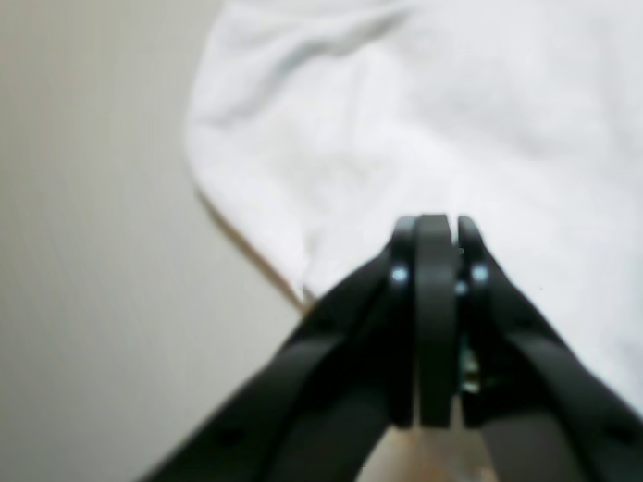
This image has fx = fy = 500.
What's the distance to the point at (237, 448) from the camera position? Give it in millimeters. 63 millimeters.
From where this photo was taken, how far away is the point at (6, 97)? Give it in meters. 0.38 meters.
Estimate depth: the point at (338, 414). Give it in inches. 3 inches.
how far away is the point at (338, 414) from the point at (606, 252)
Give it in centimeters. 11 centimeters.
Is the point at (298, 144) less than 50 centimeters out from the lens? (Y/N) Y.
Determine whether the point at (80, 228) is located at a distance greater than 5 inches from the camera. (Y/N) Y.
